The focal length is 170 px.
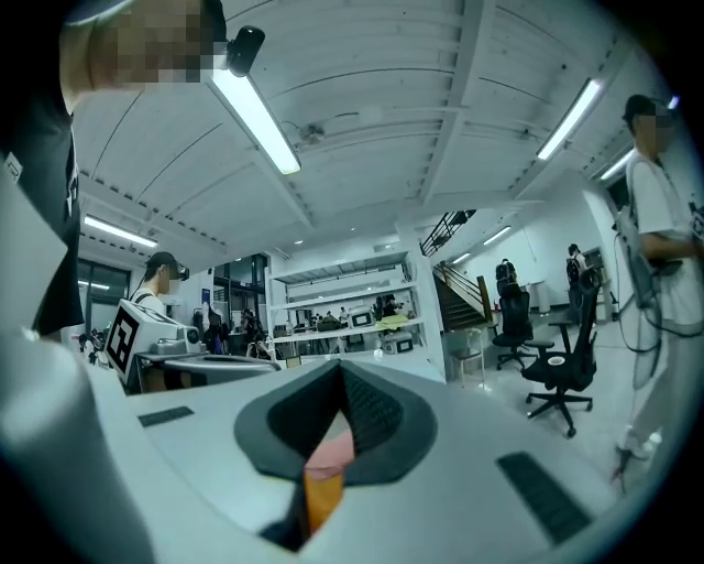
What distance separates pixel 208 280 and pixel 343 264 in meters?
4.147

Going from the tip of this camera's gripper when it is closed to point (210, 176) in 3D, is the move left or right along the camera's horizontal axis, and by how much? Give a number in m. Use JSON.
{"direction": "left", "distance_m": 1.445}

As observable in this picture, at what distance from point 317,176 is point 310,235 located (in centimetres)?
101.9

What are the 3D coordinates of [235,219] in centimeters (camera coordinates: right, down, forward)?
(-163.0, -92.6, 217.8)

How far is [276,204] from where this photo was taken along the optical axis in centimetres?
208.7

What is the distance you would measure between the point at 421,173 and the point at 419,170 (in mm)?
80

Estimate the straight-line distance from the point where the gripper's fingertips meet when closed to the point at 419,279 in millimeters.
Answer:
2047

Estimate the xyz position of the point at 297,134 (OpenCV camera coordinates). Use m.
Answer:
(-0.434, -1.379, 1.239)

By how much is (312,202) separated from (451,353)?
2.925 metres

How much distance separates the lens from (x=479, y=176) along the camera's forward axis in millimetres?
1941

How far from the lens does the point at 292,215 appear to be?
2.403 m

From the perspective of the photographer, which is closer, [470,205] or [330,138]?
[330,138]

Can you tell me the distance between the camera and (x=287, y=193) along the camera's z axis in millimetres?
1750

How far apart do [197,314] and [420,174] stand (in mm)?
5390

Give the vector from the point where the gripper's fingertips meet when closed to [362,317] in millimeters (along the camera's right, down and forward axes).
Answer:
(238, 401, 1886)

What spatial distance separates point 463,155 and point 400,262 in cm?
174.5

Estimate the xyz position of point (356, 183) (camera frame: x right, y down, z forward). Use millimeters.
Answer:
(182, -1316, 2049)

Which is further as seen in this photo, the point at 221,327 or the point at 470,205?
the point at 221,327

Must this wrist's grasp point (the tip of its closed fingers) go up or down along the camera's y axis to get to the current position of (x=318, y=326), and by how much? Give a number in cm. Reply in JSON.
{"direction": "down", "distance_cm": 56.6}

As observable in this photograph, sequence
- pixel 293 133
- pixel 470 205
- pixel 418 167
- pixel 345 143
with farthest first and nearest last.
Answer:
pixel 470 205, pixel 418 167, pixel 345 143, pixel 293 133

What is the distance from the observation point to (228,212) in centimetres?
197.1

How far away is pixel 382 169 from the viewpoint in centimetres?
184.0

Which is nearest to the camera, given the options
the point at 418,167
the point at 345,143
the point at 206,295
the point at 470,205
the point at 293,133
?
the point at 293,133

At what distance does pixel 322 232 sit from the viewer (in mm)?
2714

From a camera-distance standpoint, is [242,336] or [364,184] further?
[242,336]

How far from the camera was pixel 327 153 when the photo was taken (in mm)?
1525

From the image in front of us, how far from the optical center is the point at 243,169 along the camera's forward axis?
1.411 m
